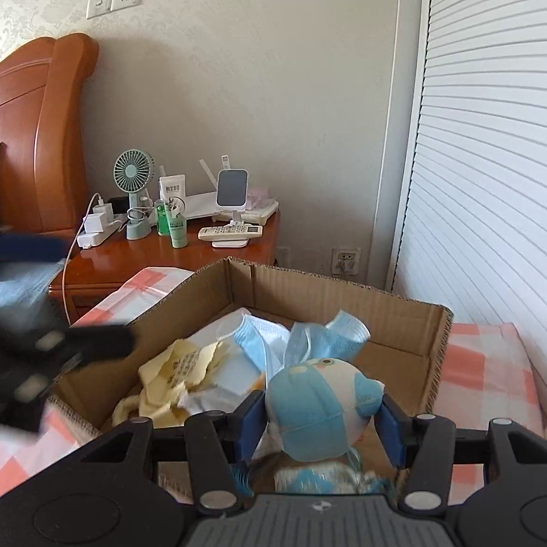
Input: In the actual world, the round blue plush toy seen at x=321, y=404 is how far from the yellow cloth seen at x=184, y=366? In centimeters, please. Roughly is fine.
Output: 20cm
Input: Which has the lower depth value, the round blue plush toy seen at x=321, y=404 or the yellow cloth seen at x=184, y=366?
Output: The round blue plush toy
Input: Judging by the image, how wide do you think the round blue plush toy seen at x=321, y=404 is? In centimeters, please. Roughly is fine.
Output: 4cm
